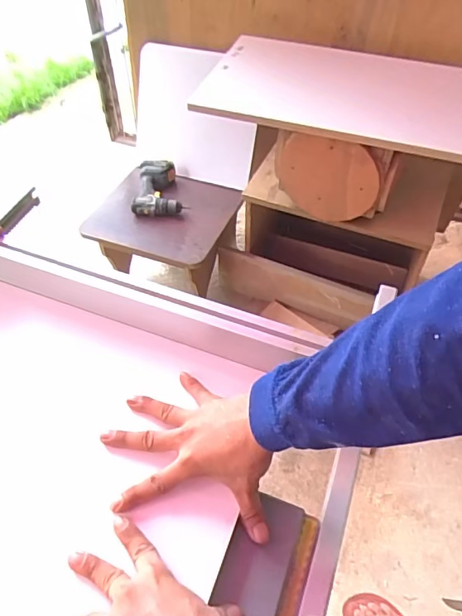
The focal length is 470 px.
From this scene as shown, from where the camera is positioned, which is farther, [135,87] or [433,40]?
[135,87]

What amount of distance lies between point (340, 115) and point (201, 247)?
55.6 cm

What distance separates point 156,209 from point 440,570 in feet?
4.099

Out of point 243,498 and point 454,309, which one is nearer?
point 454,309

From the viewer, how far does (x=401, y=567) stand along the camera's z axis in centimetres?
116.6

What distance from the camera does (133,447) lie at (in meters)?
0.483

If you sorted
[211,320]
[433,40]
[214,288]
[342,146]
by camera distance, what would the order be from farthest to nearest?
[214,288] → [433,40] → [342,146] → [211,320]

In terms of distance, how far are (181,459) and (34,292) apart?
1.007ft

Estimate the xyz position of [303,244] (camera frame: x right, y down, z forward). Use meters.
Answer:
(0.254, -0.222, 1.657)

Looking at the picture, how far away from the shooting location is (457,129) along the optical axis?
1388 mm

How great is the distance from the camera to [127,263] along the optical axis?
156.9cm

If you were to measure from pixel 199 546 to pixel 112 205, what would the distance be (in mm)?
1277

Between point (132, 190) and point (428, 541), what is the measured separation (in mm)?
1323

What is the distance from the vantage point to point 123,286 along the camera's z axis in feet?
1.769

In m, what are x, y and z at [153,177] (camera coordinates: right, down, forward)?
(-0.255, -0.429, 1.557)

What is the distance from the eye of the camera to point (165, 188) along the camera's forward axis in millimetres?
1593

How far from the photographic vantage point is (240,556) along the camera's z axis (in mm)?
448

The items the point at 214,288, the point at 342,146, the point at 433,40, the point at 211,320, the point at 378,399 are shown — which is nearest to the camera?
the point at 378,399

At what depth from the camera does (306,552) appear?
0.467 m

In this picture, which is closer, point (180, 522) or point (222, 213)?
point (180, 522)

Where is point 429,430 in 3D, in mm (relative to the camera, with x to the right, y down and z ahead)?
(142, 87, 338)

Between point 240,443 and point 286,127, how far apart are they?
2.875 ft

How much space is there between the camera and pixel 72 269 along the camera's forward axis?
55.2 centimetres
